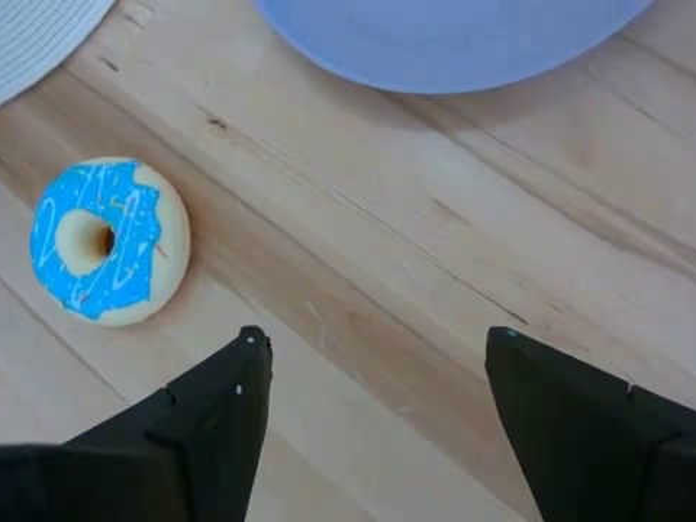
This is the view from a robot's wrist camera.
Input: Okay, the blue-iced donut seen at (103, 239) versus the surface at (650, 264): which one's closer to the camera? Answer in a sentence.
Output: The surface at (650, 264) is closer.
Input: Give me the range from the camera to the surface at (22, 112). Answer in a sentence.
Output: It's about 26.6cm away.
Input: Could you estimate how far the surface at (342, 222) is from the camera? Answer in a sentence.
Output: I'd estimate 21.8cm.
